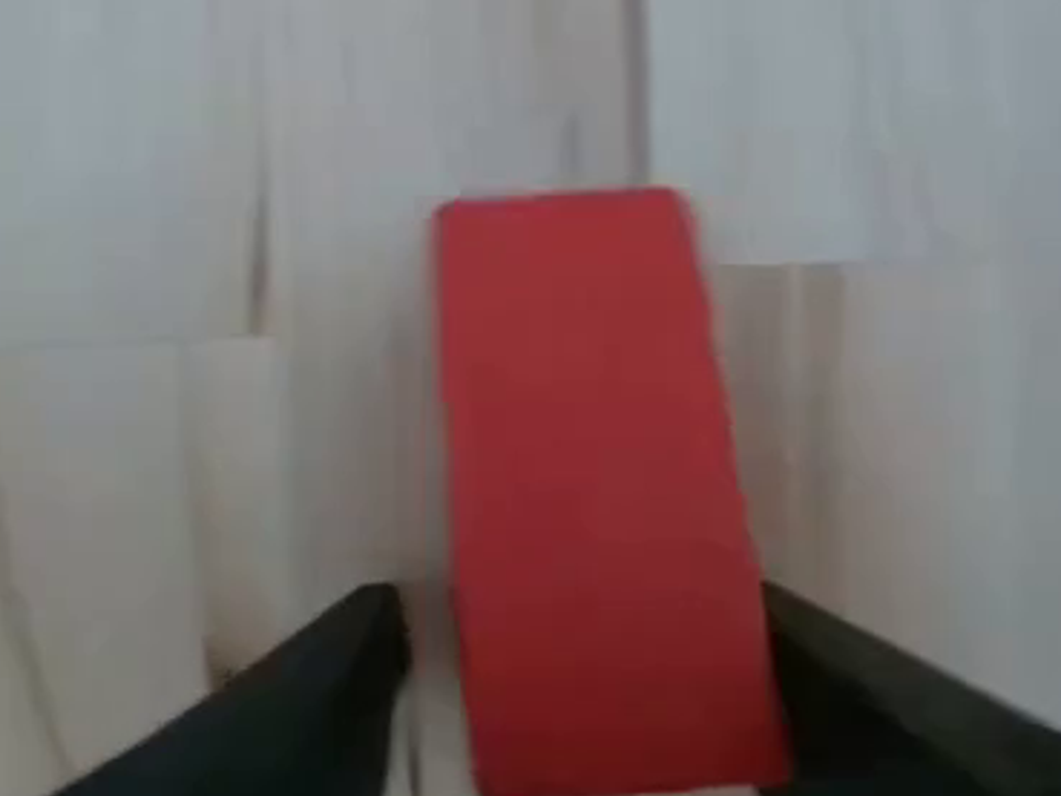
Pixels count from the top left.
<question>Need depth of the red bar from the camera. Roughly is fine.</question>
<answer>3 inches</answer>
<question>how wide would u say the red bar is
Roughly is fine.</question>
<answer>1 inch</answer>
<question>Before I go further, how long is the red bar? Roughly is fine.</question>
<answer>2 inches</answer>
